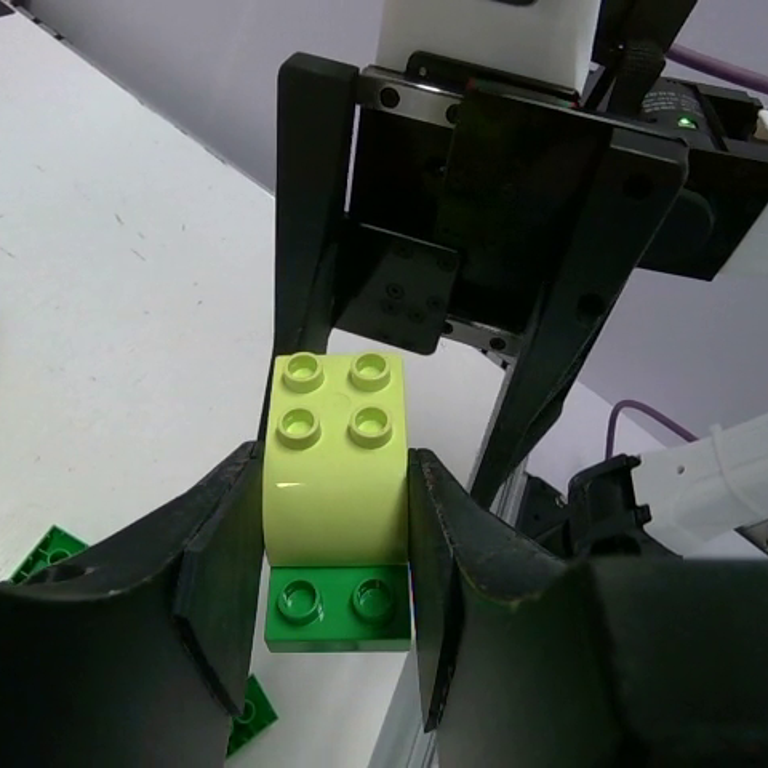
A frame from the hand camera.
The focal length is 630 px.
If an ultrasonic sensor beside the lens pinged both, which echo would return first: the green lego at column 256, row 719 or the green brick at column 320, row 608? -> The green brick.
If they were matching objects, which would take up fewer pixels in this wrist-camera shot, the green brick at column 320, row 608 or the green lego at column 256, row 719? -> The green lego.
